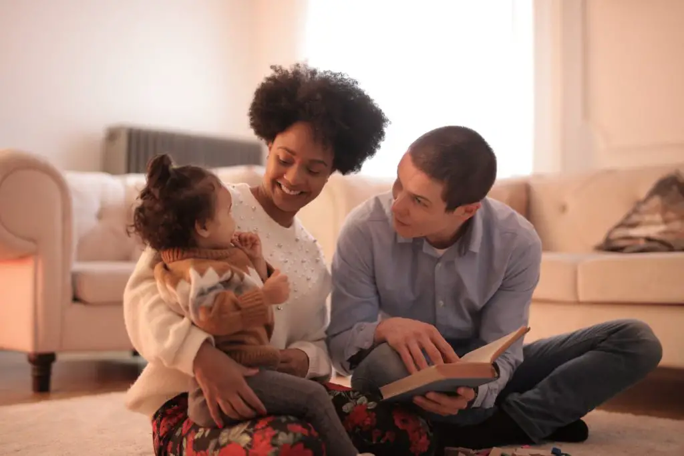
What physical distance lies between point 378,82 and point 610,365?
12.2 feet

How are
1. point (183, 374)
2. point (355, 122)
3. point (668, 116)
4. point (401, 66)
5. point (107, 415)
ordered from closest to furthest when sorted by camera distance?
point (183, 374)
point (355, 122)
point (107, 415)
point (668, 116)
point (401, 66)

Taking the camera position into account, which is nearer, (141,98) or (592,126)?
(592,126)

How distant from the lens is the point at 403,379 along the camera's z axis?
125 cm

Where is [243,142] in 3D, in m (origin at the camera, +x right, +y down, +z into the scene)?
(-0.76, -0.66, 5.67)

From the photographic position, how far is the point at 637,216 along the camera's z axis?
2.88 m

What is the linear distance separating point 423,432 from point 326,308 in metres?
0.32

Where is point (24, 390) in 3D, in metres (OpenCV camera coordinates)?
(-1.09, 0.56, 2.52)

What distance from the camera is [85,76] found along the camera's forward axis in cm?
492

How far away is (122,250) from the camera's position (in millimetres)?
3117

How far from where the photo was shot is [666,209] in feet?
9.20

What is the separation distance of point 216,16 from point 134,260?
127 inches

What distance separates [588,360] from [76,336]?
1.71 m

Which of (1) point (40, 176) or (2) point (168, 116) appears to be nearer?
(1) point (40, 176)

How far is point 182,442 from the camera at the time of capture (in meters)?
1.20

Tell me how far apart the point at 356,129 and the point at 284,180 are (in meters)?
0.20

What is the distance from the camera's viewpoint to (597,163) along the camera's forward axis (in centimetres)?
442

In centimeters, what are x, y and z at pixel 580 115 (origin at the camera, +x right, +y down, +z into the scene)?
(144, -68, 445)

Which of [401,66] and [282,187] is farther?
[401,66]

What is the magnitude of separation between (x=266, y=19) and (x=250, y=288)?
522 centimetres

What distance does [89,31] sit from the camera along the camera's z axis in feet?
16.3

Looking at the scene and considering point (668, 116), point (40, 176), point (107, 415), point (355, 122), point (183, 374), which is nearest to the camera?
point (183, 374)

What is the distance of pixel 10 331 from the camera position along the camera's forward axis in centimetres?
252
